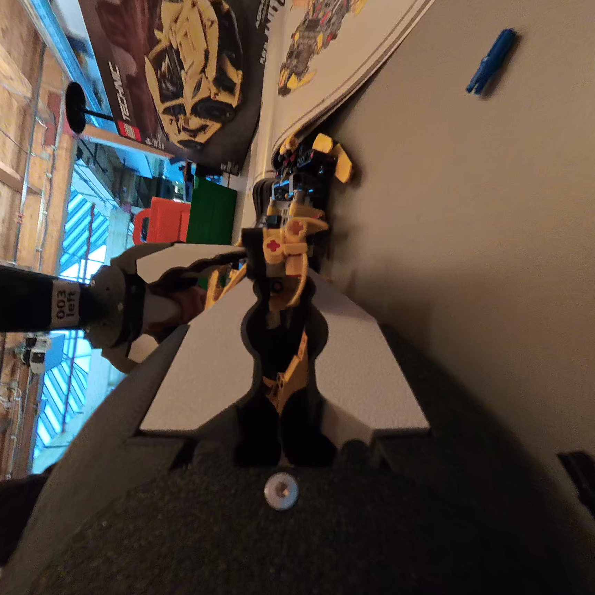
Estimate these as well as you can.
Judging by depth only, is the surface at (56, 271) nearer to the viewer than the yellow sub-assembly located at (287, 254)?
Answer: No
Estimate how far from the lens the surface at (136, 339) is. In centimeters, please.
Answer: 22.9
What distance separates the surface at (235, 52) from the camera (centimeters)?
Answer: 39.6
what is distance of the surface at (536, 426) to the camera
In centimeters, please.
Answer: 6.8
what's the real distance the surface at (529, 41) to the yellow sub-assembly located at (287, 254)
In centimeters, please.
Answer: 9.2
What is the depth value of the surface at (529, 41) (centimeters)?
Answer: 8.2
